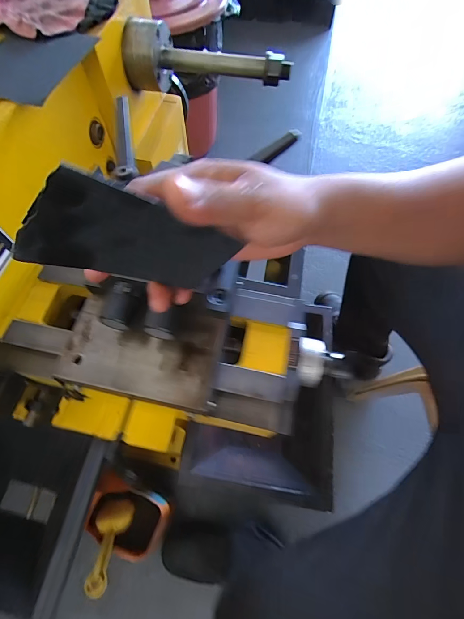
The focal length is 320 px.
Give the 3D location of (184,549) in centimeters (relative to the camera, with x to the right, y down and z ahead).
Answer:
(-11.2, 55.0, 75.9)

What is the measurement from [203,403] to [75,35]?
47.2cm

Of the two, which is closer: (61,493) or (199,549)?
(61,493)

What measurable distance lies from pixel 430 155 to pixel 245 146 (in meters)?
0.838

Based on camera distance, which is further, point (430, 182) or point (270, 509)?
point (270, 509)

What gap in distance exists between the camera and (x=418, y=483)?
14.62 inches

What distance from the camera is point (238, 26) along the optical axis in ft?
6.528

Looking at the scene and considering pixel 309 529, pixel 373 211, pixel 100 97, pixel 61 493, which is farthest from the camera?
pixel 309 529

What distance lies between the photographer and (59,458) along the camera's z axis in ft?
2.238

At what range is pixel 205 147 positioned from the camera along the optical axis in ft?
4.721

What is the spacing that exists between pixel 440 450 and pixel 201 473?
1.728 feet

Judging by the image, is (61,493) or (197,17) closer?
(61,493)

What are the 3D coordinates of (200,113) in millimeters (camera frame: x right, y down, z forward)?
(-132, -801, 1239)

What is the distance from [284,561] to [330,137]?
1.553 m

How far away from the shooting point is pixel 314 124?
1.458 m

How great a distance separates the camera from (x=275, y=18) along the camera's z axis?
6.588 ft

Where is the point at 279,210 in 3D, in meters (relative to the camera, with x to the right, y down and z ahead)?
(0.030, -0.063, 0.195)

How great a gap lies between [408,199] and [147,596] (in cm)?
98.3

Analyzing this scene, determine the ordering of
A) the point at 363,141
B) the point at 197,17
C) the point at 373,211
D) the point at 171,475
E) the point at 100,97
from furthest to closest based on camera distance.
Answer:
1. the point at 363,141
2. the point at 197,17
3. the point at 171,475
4. the point at 100,97
5. the point at 373,211

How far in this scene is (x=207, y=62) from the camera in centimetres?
46.5

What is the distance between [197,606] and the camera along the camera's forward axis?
2.601 feet

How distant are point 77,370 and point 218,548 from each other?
0.690 metres

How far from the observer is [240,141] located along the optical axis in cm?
149.2
